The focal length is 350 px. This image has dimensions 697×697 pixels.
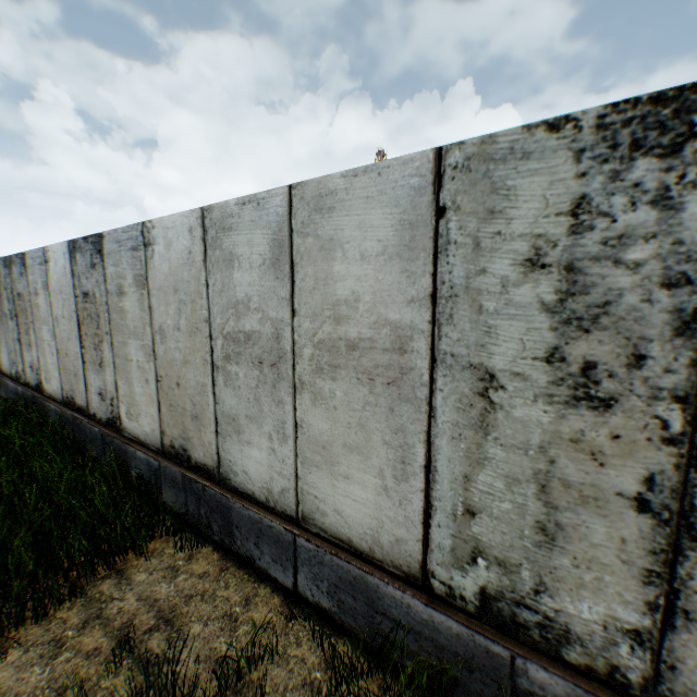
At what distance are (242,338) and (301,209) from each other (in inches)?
52.2

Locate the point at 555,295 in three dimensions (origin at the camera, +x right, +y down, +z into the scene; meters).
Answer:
(1.07, -0.27, 1.80)

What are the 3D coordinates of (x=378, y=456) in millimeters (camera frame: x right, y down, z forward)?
(221, 801, 2576)

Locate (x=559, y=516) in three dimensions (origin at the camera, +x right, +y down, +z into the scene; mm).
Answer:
(1162, 928, 1922)

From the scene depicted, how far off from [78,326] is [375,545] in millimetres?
5873

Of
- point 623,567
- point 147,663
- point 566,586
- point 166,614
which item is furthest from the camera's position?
point 166,614

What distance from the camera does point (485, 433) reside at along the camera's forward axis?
2.10 m

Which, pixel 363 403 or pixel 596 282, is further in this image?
pixel 363 403

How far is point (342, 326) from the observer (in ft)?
8.60

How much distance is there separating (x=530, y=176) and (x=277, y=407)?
253 centimetres

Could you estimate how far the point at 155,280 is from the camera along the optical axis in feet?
13.6

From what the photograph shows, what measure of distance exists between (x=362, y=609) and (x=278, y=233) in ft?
10.3

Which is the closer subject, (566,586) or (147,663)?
(566,586)

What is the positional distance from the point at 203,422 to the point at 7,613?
2200 mm

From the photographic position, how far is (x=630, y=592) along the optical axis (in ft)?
5.82

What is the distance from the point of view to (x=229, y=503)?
374 cm

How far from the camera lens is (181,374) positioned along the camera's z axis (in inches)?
160

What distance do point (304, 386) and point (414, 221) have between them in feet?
5.08

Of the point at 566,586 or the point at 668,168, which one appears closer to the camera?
the point at 668,168

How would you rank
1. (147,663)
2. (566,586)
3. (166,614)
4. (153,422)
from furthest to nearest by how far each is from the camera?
(153,422) → (166,614) → (147,663) → (566,586)

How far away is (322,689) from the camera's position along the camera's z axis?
263 centimetres

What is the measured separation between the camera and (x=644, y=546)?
1.72 m

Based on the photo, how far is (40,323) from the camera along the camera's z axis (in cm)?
692
